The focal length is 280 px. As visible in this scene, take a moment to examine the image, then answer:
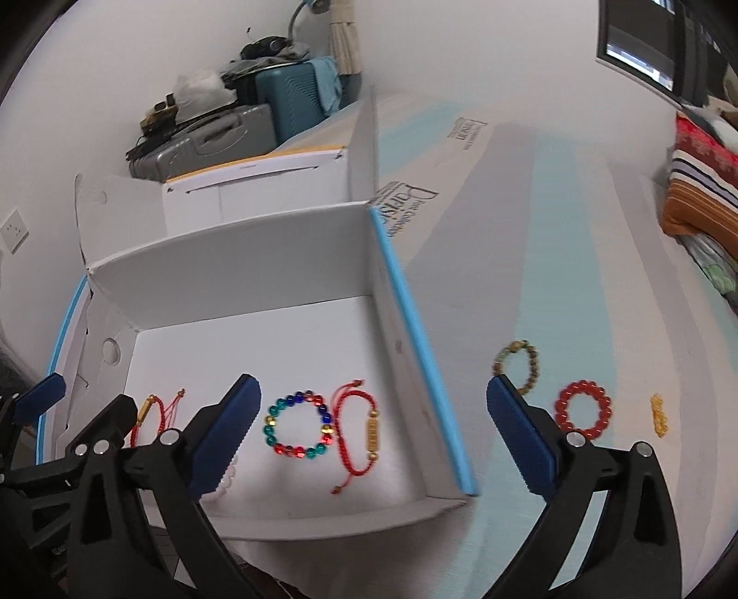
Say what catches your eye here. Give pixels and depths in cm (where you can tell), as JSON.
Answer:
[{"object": "multicoloured bead bracelet", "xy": [298, 431]}, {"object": "brown bead bracelet", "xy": [519, 367]}, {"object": "red bead bracelet", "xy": [584, 410]}, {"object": "gold tube", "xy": [145, 409], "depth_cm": 21.3}, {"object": "white open box", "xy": [240, 258], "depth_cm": 24.8}]

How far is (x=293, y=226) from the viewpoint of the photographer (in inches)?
9.31

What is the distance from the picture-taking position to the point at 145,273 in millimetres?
225

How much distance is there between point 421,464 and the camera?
0.641 ft

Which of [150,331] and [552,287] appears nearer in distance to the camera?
[150,331]

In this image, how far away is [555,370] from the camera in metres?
0.26

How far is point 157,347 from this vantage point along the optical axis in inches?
10.61

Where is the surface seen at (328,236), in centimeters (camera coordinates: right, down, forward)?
(-4.4, -5.9, 25.2)

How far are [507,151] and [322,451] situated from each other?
856 mm

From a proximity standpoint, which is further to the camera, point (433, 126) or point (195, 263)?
point (433, 126)

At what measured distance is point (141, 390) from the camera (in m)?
0.23

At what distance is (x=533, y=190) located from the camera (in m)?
0.55

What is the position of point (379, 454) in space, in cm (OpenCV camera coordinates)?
(0.2, 12.8, 21.2)

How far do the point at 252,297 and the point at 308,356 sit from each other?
9.0cm

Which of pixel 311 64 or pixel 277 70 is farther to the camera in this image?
pixel 311 64

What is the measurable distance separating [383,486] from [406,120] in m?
0.98

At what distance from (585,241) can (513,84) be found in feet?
2.55

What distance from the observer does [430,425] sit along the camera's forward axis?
0.14 m
